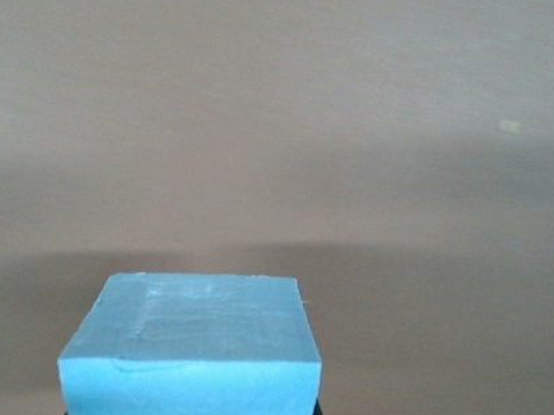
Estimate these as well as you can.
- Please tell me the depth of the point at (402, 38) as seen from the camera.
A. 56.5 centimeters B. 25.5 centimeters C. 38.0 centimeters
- B. 25.5 centimeters
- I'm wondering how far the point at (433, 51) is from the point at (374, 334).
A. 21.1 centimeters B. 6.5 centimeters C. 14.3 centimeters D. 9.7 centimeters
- C. 14.3 centimeters
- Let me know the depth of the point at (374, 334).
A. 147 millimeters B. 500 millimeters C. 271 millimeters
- C. 271 millimeters
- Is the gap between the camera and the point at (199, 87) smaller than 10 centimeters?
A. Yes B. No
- B. No
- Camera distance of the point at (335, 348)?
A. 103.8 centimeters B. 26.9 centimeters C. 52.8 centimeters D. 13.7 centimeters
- B. 26.9 centimeters
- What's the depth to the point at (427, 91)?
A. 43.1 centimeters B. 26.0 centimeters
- B. 26.0 centimeters
